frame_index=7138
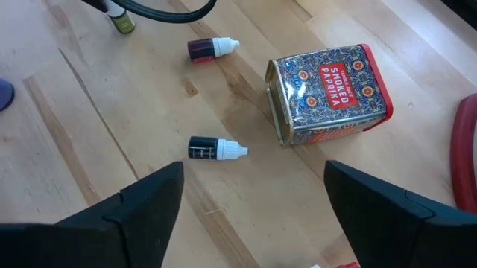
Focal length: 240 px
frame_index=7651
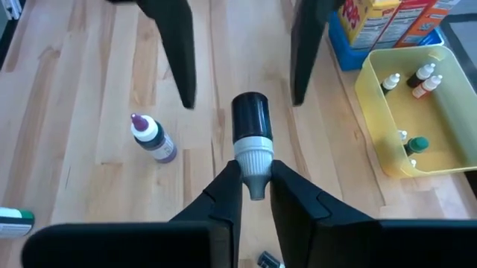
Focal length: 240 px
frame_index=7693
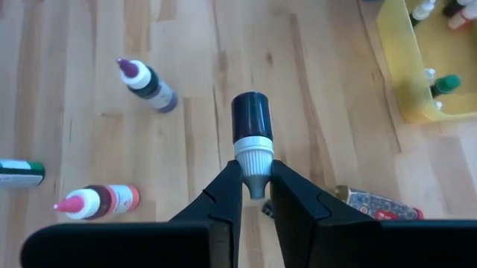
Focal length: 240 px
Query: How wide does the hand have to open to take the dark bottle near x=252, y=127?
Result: roughly 17 mm
